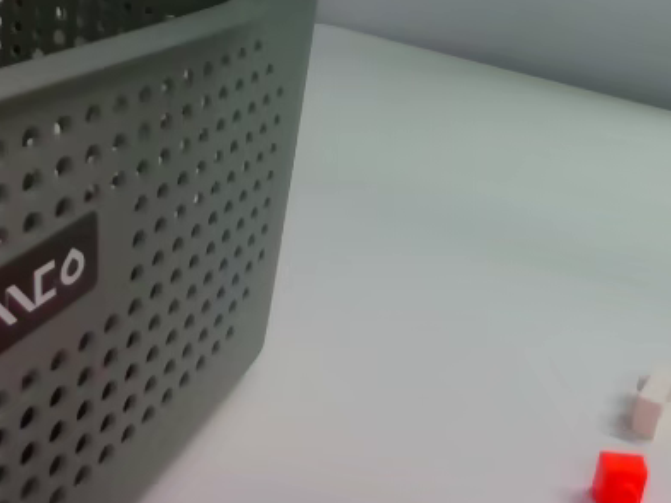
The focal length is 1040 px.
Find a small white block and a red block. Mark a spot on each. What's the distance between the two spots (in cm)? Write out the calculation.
Small white block: at (654, 396), depth ~ 40.4 cm
Red block: at (620, 473), depth ~ 35.7 cm
Gap in the image plane ~ 2.4 cm
Depth gap = 40.4 - 35.7 = 4.7 cm
Distance = sqrt(gap in the image plane**2 + depth gap**2) = sqrt(2.4**2 + 4.7**2) = 5.3 cm
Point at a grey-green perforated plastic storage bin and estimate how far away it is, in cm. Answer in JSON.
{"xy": [116, 166], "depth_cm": 25.7}
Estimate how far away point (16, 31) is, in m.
0.44
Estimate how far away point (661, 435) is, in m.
0.40
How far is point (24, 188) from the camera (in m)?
0.23
